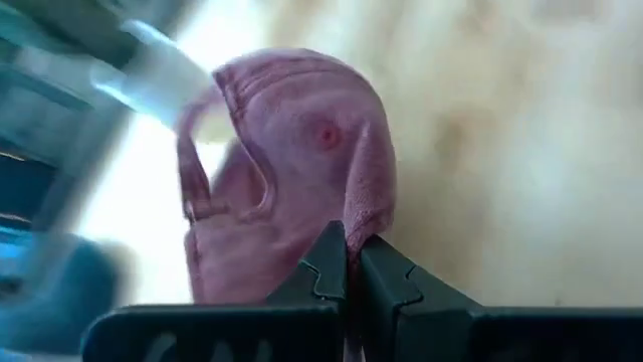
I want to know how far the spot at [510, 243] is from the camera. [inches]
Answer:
8.2in
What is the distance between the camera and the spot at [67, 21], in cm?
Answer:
29.3cm
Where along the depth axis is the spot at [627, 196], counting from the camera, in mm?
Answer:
187mm
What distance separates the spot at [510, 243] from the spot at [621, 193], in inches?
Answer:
2.6in
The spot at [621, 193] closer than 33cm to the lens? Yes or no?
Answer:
yes
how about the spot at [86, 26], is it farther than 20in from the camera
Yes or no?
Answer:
no
